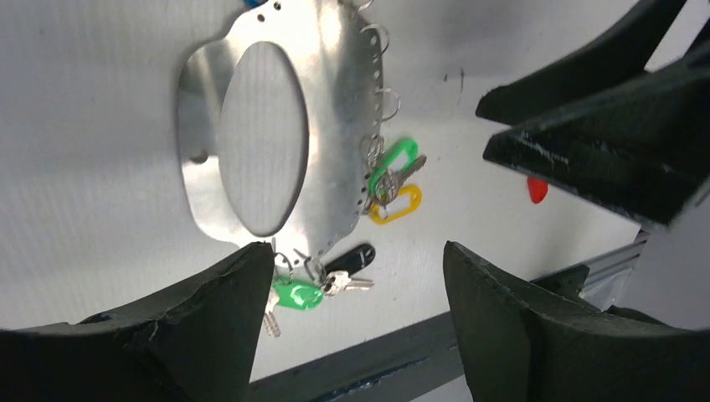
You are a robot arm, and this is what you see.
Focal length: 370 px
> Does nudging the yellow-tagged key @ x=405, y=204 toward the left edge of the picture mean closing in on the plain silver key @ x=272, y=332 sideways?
yes
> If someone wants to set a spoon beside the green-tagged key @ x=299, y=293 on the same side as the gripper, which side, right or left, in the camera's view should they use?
right
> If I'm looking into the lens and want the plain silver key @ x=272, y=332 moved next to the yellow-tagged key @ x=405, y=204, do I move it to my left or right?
left
